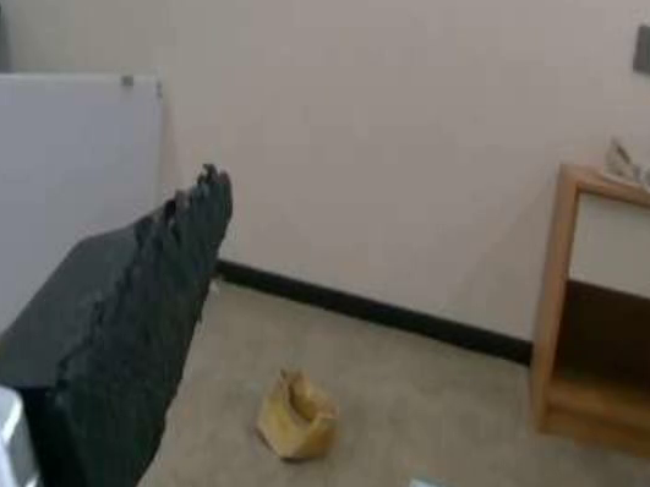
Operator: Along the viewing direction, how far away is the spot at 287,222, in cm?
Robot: 168.8 cm
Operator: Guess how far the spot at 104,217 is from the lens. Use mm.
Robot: 1561 mm
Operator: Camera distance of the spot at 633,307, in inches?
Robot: 54.2 in
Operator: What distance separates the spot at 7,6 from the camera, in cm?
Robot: 182.1 cm
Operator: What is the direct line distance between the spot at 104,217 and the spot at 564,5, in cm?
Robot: 121.3 cm
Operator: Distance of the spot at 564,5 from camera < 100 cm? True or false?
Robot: False
